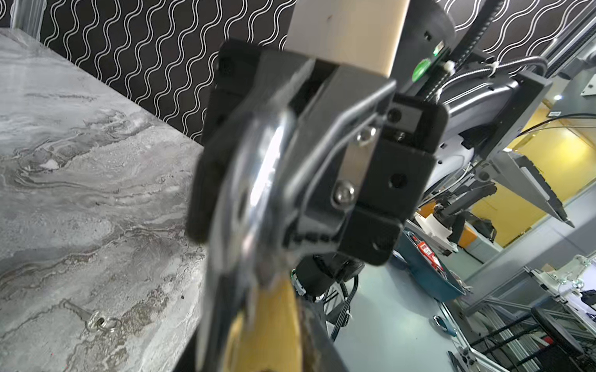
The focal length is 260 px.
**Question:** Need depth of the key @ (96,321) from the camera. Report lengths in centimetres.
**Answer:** 24.9

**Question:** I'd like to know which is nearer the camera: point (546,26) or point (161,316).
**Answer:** point (161,316)

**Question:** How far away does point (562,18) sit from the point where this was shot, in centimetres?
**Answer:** 59.3

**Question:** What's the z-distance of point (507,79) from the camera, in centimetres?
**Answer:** 33.9

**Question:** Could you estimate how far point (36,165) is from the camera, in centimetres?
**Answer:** 31.0

